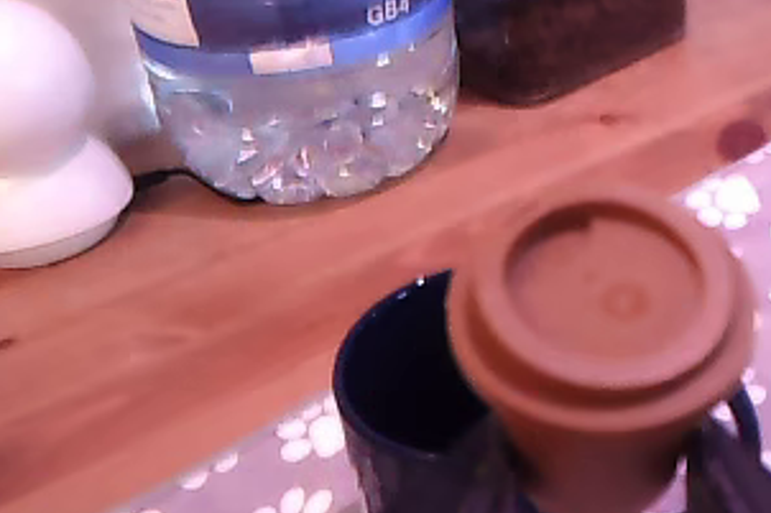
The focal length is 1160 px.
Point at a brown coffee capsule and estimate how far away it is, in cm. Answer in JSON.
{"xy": [603, 312], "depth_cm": 10.8}
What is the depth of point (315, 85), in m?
0.536
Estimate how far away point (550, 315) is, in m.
0.108
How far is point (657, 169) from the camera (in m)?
0.572
